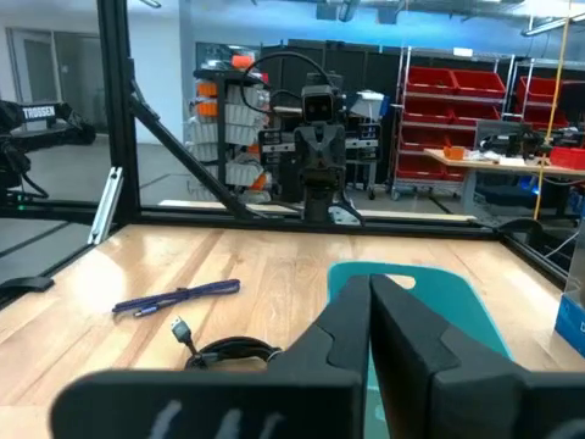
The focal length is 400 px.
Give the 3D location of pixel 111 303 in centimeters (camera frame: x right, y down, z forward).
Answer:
(-21.0, 9.8, 48.2)

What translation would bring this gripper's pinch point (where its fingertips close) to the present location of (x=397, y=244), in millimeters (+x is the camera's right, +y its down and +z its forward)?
(171, 26, 595)

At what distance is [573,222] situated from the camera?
3496mm

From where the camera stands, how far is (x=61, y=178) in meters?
4.422

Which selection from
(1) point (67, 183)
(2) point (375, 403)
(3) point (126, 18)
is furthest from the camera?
(1) point (67, 183)

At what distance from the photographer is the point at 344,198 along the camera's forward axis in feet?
2.533

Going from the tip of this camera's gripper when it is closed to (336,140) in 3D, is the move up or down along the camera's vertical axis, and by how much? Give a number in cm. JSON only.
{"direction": "up", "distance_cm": 13.0}

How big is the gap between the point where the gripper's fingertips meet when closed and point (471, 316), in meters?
0.302

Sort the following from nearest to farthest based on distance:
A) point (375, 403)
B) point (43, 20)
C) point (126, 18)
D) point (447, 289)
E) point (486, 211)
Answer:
1. point (375, 403)
2. point (447, 289)
3. point (126, 18)
4. point (486, 211)
5. point (43, 20)

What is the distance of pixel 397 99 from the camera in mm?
4230

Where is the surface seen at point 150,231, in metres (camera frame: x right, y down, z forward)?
(-0.250, 0.021, 0.728)

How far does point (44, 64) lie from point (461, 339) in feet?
19.365

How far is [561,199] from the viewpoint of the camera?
3578 mm

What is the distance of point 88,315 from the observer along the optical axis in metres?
0.455

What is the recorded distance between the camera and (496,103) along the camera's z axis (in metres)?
3.890

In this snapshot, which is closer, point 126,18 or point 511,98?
point 126,18

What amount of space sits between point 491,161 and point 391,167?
2.102 meters

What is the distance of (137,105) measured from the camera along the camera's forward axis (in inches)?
28.00

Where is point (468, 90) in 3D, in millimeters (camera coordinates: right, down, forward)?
(1794, -1309, 3883)

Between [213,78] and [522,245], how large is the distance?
2347 mm

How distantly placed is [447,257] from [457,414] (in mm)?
644

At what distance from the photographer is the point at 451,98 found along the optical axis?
156.01 inches

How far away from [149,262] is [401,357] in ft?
1.888

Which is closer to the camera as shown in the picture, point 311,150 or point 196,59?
point 311,150

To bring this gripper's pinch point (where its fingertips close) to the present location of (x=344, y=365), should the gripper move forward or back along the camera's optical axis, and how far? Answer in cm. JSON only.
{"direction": "back", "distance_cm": 5.0}

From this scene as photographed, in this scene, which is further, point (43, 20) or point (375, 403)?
point (43, 20)

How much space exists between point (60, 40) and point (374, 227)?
548.6 centimetres
